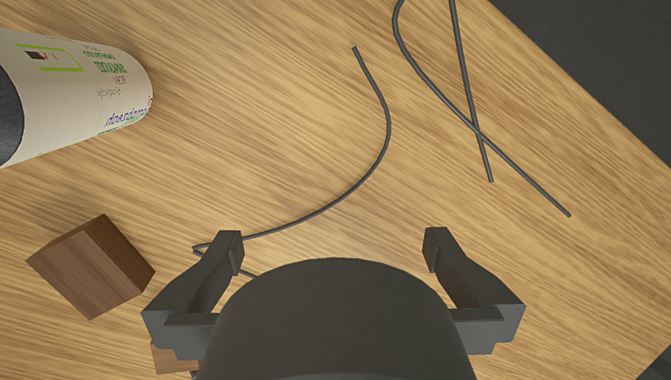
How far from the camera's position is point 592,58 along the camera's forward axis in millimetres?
1119

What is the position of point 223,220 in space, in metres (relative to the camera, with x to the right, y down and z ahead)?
(-0.096, 0.026, 0.272)

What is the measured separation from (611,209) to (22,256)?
554mm

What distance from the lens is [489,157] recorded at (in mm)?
296

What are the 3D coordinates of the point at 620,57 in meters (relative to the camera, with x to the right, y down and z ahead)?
(1.019, -0.473, 1.136)

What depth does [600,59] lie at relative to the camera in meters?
1.126

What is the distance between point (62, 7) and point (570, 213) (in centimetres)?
45.9

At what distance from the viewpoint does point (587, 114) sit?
29.8 centimetres

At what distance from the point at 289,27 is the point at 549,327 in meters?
0.440

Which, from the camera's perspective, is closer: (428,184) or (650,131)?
(428,184)

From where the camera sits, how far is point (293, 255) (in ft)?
0.967

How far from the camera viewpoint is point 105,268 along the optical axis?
0.779 feet

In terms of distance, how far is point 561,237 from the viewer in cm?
34.3

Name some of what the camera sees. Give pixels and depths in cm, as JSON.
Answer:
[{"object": "block", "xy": [93, 267], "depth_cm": 23.5}, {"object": "can", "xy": [64, 93], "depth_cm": 13.2}]

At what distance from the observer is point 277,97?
0.806ft

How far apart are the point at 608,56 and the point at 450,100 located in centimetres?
128.5

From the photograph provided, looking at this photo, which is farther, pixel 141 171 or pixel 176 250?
pixel 176 250

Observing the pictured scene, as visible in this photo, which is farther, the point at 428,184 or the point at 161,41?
the point at 428,184
